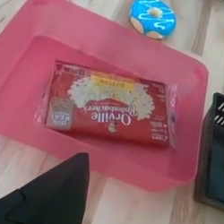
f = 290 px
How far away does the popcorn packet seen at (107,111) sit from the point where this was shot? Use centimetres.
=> 37.2 centimetres.
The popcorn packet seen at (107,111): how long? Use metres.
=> 0.164 metres.
